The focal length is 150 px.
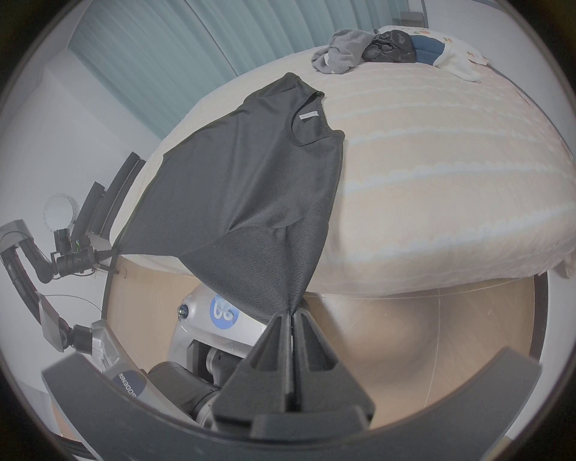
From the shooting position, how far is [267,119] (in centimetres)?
26.9

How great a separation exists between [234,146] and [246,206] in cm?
16.6

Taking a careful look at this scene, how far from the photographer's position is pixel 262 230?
156 millimetres

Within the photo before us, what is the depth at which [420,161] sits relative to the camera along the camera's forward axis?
135mm

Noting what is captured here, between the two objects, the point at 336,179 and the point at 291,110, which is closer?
the point at 336,179

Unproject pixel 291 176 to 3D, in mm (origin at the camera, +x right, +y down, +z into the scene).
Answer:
(5, -67, 185)

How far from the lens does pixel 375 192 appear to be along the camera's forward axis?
145 mm

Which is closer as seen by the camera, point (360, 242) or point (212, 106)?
point (360, 242)

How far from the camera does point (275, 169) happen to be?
19.5 centimetres

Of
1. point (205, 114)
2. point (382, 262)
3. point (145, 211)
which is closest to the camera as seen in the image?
point (382, 262)

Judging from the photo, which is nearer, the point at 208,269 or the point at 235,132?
the point at 208,269

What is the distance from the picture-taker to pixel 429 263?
12.8cm

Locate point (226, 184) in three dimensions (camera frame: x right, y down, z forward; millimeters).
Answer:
(-98, -74, 231)

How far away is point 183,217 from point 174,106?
7.533 ft

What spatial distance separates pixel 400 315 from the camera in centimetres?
39.3

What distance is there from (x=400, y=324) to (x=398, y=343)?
0.060 meters

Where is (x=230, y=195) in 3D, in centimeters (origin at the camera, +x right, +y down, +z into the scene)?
(-8.4, -5.1, 21.5)

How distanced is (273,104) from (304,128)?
0.484 feet

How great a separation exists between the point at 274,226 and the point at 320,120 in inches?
7.65

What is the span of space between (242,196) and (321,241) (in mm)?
121

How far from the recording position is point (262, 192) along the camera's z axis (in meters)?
0.186

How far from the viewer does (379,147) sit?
0.533ft

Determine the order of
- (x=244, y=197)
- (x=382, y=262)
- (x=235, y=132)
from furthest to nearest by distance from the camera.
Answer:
(x=235, y=132) > (x=244, y=197) > (x=382, y=262)
